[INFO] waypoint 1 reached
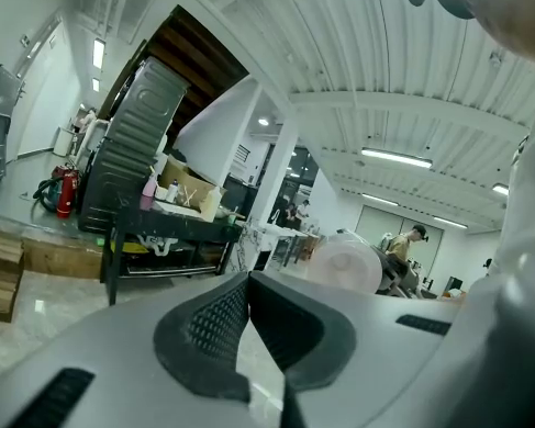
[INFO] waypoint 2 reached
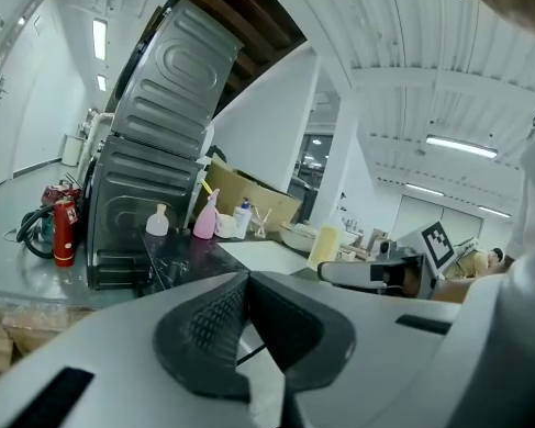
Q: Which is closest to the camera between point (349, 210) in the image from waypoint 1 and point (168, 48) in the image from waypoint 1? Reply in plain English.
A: Closer: point (168, 48) in the image from waypoint 1
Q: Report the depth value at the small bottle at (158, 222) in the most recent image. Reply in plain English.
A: Somewhere near 51 cm.
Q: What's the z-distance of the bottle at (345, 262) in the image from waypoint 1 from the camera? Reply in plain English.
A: 18 cm from the camera.
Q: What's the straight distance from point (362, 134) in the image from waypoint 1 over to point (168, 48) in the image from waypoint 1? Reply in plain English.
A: Somewhere around 336 cm.
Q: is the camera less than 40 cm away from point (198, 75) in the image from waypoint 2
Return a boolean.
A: false
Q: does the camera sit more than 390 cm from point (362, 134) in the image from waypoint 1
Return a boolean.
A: false
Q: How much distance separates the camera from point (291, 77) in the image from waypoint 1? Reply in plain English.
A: Around 191 cm.
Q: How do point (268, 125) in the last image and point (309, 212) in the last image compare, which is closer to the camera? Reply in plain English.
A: Point (268, 125) in the last image.
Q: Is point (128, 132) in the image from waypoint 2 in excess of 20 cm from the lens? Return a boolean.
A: true
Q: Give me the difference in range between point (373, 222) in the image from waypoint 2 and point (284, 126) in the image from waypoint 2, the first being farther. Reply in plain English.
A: About 458 cm further away.
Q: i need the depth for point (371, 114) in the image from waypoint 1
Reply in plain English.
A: About 211 cm.
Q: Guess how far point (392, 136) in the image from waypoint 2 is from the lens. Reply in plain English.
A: Its depth is about 289 cm.
